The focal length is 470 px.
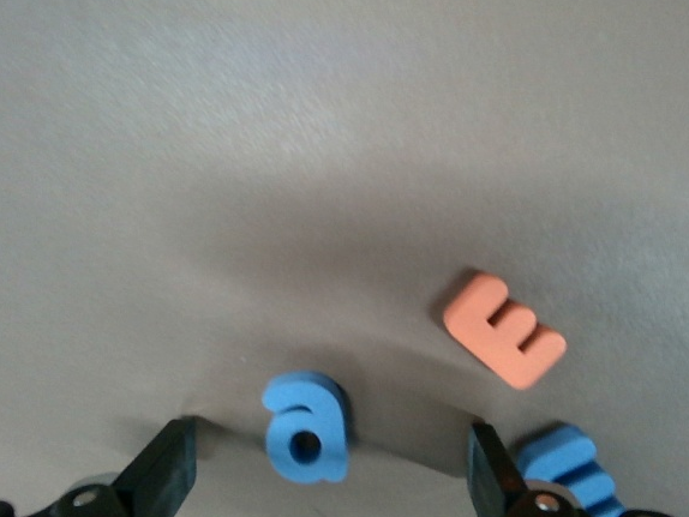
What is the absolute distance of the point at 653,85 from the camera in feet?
0.401

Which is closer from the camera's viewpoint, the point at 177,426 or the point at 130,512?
the point at 130,512

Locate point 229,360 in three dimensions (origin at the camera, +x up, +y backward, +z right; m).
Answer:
(-0.031, -0.143, -0.035)

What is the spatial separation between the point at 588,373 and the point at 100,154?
15.7 centimetres

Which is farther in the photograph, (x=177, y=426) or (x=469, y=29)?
(x=177, y=426)

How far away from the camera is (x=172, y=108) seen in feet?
0.430

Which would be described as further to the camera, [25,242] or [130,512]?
[25,242]

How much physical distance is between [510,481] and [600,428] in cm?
4.6

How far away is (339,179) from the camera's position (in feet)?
0.432

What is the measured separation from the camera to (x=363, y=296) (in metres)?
0.137

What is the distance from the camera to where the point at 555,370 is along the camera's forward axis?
13.7cm

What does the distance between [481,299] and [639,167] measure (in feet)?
0.187

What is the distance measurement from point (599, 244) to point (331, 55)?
0.091m

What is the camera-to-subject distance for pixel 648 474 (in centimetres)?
14.1

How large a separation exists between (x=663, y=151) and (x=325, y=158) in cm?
9.3

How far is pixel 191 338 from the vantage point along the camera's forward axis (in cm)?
14.2

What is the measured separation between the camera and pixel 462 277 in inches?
5.28

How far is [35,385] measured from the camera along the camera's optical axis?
14.8 cm

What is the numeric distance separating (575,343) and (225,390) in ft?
0.353

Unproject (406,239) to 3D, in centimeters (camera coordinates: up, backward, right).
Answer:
(0.5, -13.3, 1.8)

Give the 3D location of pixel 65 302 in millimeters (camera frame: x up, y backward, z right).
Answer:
(-14, -143, -84)
